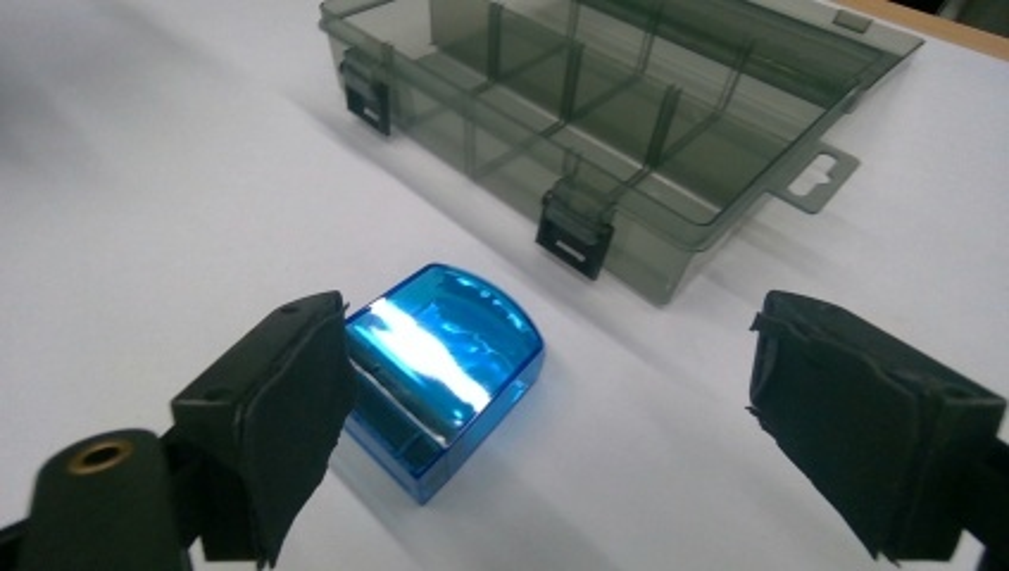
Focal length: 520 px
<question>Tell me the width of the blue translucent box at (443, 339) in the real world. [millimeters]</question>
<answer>58 mm.</answer>
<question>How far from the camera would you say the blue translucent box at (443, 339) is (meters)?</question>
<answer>0.15 m.</answer>
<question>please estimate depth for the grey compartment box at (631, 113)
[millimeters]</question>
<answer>219 mm.</answer>
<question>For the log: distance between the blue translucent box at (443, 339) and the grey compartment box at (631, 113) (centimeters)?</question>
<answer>13 cm.</answer>
